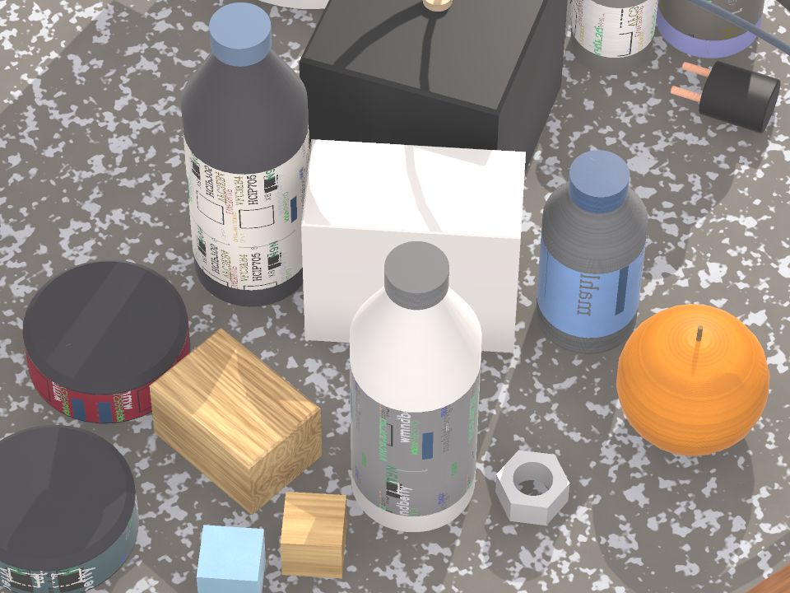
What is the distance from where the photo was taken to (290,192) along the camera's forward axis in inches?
60.21

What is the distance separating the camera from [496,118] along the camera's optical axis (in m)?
1.522

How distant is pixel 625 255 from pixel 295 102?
18.2 cm

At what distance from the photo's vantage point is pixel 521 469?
1518 mm

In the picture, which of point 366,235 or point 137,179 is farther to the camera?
point 137,179

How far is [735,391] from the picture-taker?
58.64 inches

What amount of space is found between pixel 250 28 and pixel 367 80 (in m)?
0.096

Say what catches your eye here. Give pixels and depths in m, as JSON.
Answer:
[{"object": "cube", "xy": [313, 534], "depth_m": 1.474}]

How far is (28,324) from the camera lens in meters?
1.543

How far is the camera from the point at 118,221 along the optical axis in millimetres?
1626

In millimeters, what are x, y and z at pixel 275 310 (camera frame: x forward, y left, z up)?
(1591, 63, -8)

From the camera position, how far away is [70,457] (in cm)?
149.4

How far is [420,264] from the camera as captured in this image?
1.385 m

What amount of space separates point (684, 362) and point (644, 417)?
0.035 metres

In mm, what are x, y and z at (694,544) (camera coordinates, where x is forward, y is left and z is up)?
(1507, -150, -124)

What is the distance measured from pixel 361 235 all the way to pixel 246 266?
3.45 inches

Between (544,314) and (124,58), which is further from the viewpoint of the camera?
(124,58)
